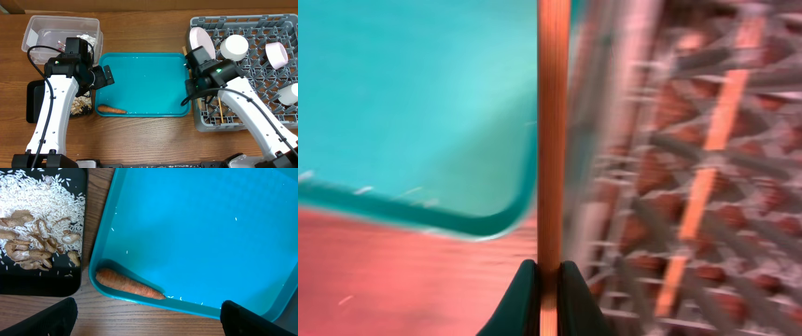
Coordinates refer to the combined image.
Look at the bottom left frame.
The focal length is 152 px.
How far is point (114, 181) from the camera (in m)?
0.20
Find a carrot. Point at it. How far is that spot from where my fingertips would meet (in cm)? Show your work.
Where the fingertips would meet: pixel (147, 306), depth ~ 9.5 cm
Carrot: pixel (128, 284), depth ~ 23.9 cm
Forward = object depth - fingertip depth = 23.9 - 9.5 = 14.4 cm
Right of the fingertips ~ -3.2 cm
Down from the fingertips ~ 1.7 cm
Straight-line distance = sqrt(forward**2 + right**2 + down**2) = sqrt(14.4**2 + (-3.2)**2 + 1.7**2) = 14.8 cm
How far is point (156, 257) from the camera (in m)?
0.26
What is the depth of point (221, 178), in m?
0.24
